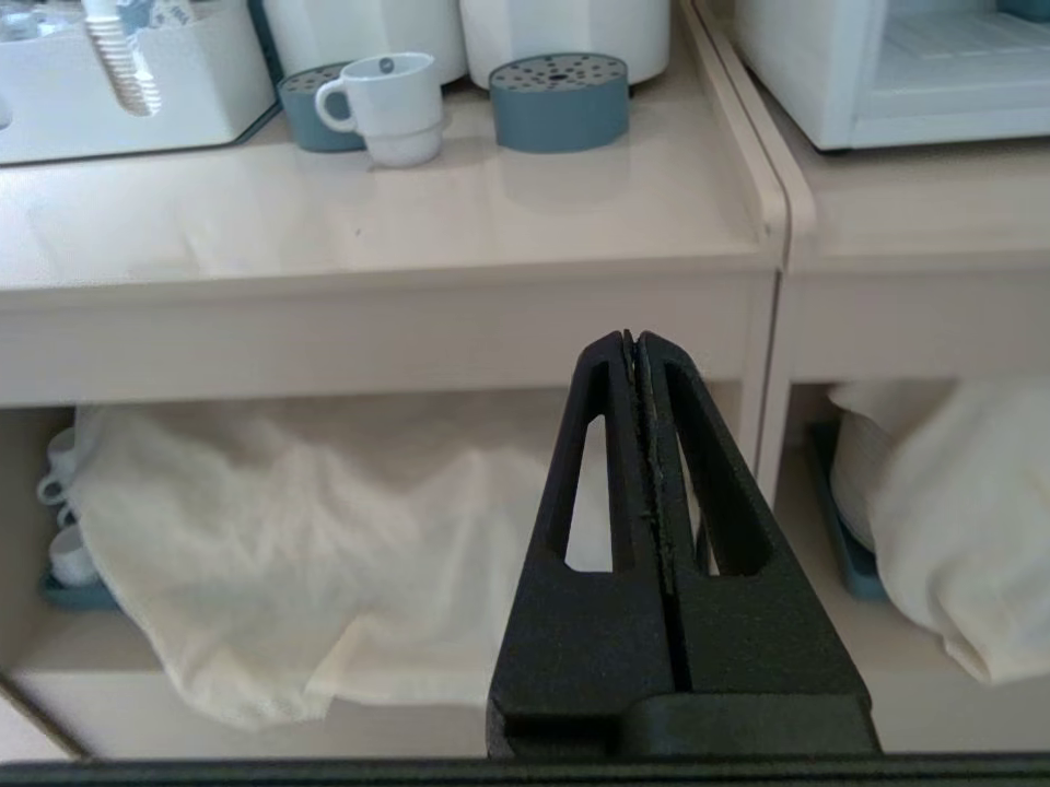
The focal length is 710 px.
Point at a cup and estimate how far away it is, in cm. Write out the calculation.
Location: (389, 106)
Edges: (321, 118), (442, 105)
Span in the image = sqrt((442 - 321)**2 + (118 - 105)**2) = 122 px
Real span ~ 9.6 cm
Depth = focal length * real span / span in the image = 710 * 9.6 / 122 = 55.9 cm
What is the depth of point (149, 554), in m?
0.772
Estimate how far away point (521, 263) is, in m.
0.436
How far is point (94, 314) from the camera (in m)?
0.472
